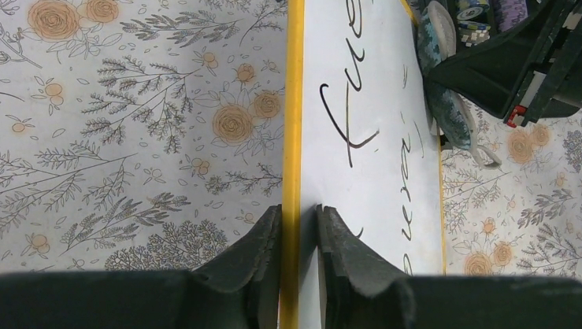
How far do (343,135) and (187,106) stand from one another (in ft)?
0.68

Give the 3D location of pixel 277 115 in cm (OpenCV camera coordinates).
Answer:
(-1.3, -5.0, 35.1)

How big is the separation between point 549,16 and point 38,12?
1.343ft

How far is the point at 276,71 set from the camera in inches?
14.09

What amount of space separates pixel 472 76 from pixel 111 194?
13.07 inches

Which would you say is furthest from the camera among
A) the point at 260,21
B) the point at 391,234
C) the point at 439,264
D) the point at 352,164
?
the point at 260,21

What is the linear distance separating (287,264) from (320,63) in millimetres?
93

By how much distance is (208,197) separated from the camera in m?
0.32

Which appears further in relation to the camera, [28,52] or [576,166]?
[576,166]

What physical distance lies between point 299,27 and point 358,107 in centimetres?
6.2

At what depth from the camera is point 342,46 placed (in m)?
0.18

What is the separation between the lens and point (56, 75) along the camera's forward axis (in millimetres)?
309

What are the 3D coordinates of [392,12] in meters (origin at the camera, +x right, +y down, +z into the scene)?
(0.079, -0.118, 0.259)

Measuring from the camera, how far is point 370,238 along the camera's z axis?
190 millimetres

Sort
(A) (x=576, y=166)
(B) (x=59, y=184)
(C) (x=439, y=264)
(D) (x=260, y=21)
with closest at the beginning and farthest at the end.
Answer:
(B) (x=59, y=184)
(C) (x=439, y=264)
(D) (x=260, y=21)
(A) (x=576, y=166)

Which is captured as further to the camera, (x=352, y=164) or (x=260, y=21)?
(x=260, y=21)

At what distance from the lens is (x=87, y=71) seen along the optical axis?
0.32 metres

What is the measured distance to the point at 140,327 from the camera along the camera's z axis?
31mm

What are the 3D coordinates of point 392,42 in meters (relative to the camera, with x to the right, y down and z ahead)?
(0.077, -0.093, 0.254)

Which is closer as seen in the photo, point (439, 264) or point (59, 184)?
point (59, 184)

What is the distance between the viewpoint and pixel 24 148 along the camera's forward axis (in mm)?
295

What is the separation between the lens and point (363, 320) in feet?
0.15

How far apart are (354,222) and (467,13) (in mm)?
321
